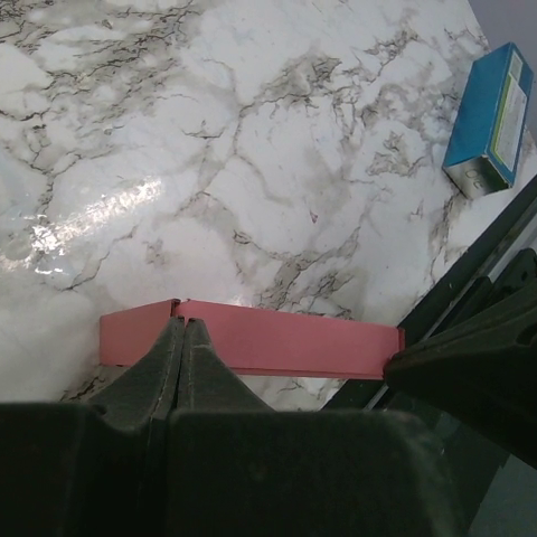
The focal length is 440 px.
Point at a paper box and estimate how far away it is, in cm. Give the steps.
Position in the image: (292, 341)
Opposite edges: (249, 373), (253, 307)
Span in the image = sqrt((253 - 249)^2 + (373 - 307)^2) = 66 px
Actual span ≈ 2.5 cm
Distance from the camera = focal length * actual span / span in the image = 440 * 2.5 / 66 = 16.7 cm
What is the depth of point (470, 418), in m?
0.18
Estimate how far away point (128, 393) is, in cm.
8.4
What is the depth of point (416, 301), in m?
0.36
